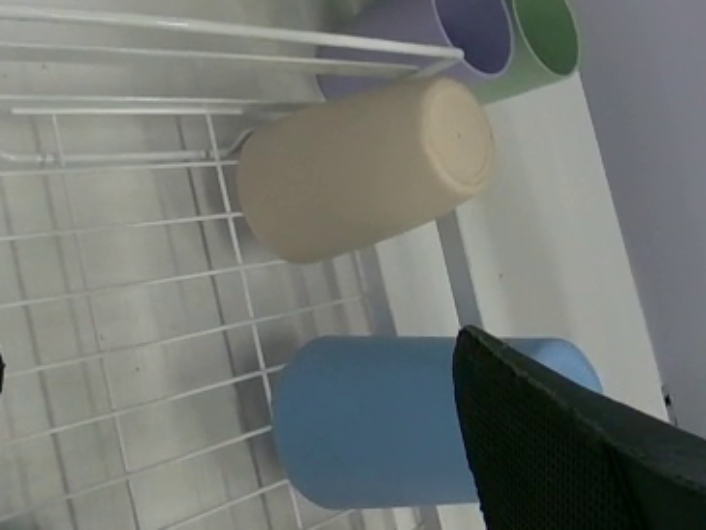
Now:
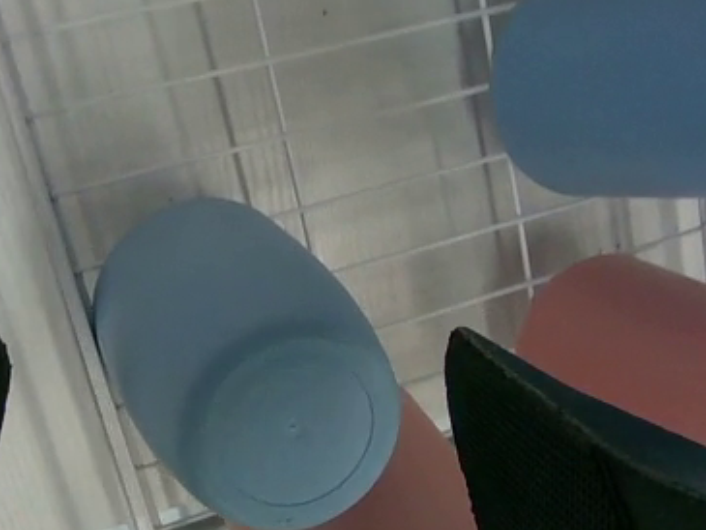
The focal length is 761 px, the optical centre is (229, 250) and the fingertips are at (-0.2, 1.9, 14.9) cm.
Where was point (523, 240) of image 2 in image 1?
out of view
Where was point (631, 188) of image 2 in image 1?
[373, 499]
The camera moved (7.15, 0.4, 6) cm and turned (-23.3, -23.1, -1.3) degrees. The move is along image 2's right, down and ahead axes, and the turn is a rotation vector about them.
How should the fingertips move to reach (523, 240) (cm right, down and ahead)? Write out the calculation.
In image 1: out of view, so can't triangulate
Depth ≈ 34.0 cm
Right of the camera = (x − centre x) × depth / focal length = (523 − 229) × 34.0 / 761 = 13.1 cm
Down from the camera = (y − centre y) × depth / focal length = (240 − 250) × 34.0 / 761 = -0.4 cm
Offset = (right, down, depth) − fingertips = (13.1, -0.4, 34.0) − (-0.2, 1.9, 14.9) = (13.3, -2.3, 19.1) cm
Is that point where the fingertips would close? no
